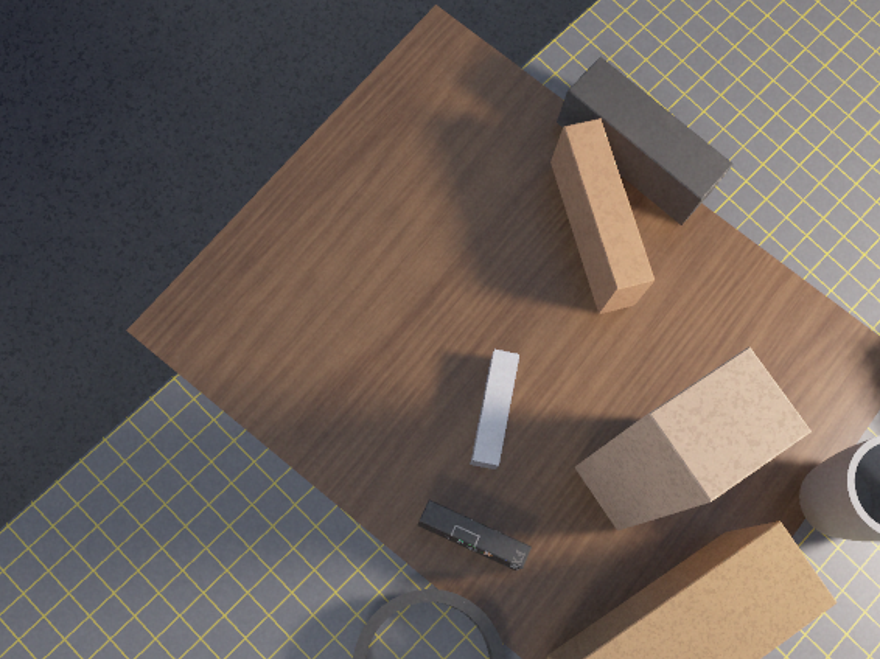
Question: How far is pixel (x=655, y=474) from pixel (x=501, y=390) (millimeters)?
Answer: 154

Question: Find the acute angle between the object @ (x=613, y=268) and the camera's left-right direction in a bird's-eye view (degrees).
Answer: 75

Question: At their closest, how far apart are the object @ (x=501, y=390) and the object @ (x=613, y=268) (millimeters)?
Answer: 66

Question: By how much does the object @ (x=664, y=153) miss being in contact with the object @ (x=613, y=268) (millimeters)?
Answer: 5

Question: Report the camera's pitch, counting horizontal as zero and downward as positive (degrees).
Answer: 74

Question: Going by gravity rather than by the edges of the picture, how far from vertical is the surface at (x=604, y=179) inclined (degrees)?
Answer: 90

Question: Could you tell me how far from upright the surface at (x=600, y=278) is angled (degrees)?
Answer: 0

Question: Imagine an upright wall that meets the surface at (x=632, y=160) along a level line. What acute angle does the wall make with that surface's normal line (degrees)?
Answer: 90

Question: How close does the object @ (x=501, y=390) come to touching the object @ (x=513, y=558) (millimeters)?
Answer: 36

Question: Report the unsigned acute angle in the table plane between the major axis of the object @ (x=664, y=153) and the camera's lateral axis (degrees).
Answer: 42

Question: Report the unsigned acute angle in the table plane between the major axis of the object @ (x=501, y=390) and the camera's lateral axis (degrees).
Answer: 78

